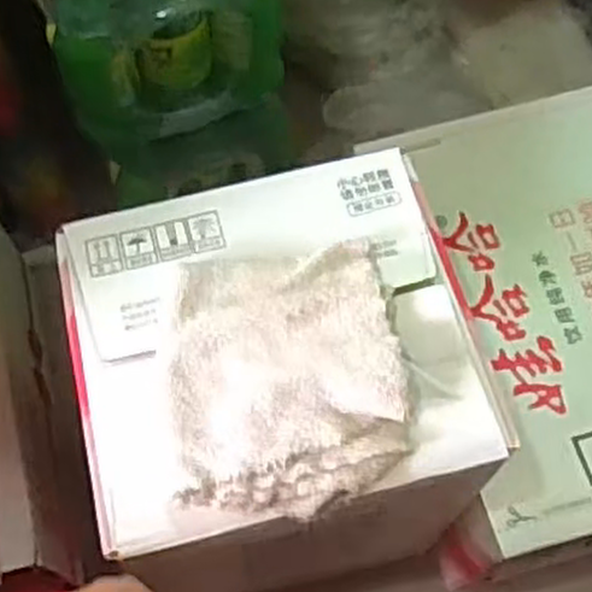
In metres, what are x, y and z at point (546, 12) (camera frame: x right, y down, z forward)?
(0.351, -0.397, 1.296)

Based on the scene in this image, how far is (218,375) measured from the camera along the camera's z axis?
557 millimetres

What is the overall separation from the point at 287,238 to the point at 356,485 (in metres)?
0.180

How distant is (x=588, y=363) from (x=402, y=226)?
0.817 feet

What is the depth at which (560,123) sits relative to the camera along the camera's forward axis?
0.883 m

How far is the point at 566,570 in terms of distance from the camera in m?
0.913

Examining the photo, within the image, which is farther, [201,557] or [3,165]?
[3,165]

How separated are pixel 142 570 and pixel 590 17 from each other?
978 millimetres

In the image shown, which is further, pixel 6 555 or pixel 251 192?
pixel 6 555

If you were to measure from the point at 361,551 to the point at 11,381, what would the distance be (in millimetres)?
356

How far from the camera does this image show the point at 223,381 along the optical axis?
21.91 inches

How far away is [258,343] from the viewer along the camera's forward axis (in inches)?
22.28

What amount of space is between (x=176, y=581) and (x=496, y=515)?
27.8 centimetres

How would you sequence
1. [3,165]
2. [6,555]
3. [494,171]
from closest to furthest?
[6,555]
[494,171]
[3,165]

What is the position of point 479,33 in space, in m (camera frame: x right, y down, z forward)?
(0.254, -0.366, 1.282)

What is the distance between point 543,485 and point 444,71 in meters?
0.575

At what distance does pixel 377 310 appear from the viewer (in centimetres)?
57.0

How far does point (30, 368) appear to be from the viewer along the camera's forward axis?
895mm

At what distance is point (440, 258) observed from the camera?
25.45 inches

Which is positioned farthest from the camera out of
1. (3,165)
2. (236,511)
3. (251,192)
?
(3,165)

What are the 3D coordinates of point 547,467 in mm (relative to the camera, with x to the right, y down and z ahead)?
(199, 136, 731)

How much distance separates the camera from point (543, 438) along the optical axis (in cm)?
74.3
